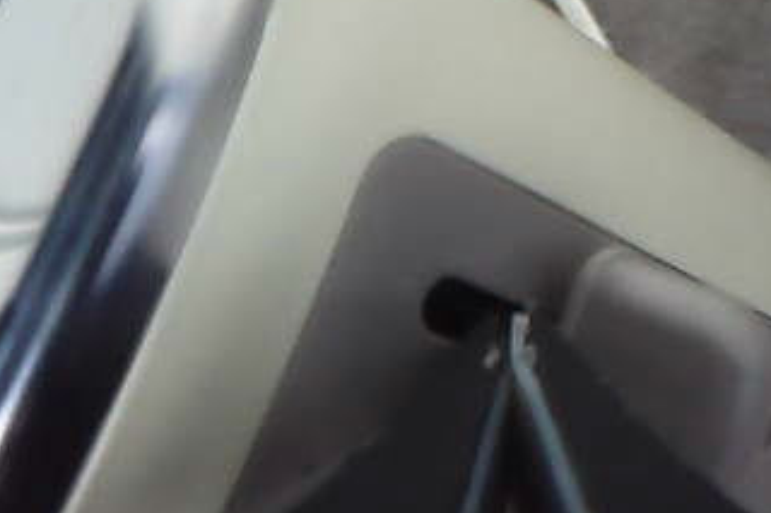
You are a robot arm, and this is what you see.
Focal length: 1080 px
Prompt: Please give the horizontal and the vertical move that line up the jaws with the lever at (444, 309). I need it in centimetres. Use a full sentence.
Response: The end effector points straight at the lever at (444, 309) after shifting 0.9 cm to the left and 0.5 cm up.

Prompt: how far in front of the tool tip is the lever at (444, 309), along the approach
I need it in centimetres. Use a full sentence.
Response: Only counting the approach direction, the lever at (444, 309) is forward of the fingertip plane by 1.0 cm.

